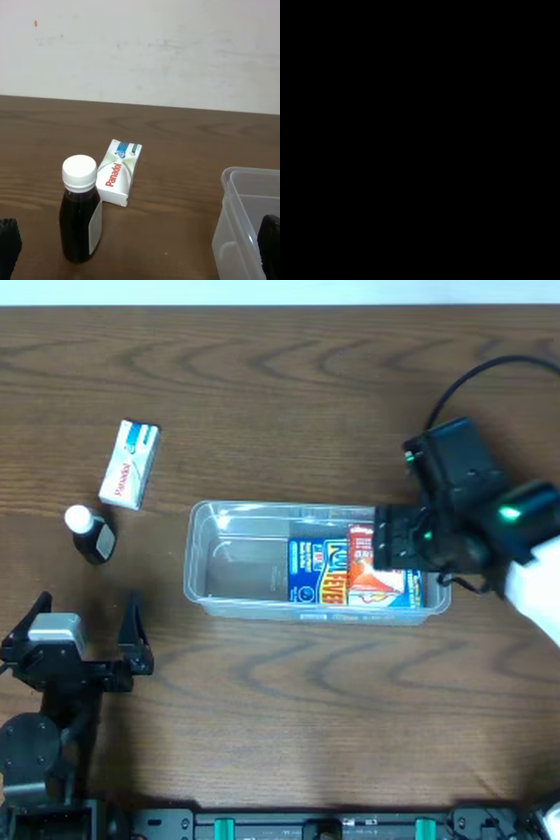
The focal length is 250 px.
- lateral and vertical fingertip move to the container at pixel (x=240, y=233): 8.0 centimetres right, then 7.1 centimetres down
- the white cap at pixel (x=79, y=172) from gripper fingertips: 12.5 centimetres
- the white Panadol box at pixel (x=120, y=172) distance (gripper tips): 25.1 centimetres
